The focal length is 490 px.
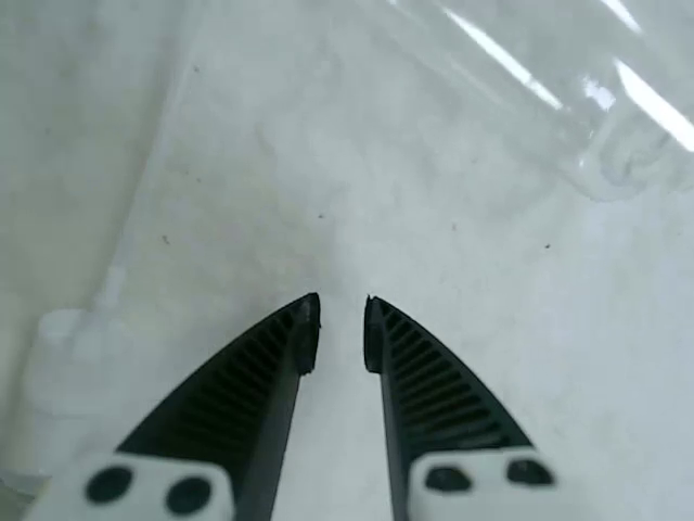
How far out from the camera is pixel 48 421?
0.137 m

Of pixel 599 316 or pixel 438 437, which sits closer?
pixel 438 437

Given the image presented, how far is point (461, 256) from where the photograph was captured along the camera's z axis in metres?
0.149

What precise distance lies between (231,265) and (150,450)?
0.065m

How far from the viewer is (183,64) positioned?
0.429 ft

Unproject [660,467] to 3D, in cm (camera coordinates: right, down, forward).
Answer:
(10.5, 7.1, 16.9)

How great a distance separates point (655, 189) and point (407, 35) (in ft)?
0.302

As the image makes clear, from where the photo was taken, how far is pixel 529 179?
149 mm

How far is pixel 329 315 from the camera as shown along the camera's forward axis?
0.476 ft

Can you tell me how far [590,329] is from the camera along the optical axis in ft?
0.520

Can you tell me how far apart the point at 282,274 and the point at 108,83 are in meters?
0.068

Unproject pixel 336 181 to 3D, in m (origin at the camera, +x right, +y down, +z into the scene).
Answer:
(-0.006, -0.023, 0.141)

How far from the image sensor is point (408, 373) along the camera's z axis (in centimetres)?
10.5

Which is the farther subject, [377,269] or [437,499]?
[377,269]

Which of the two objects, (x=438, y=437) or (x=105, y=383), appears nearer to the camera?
(x=438, y=437)

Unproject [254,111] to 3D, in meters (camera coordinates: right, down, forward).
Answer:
(-0.028, -0.041, 0.136)

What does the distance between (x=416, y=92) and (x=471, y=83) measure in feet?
0.054

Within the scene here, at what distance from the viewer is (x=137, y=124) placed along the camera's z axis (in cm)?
13.1

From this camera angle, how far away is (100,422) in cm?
13.9

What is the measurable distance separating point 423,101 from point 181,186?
0.238ft
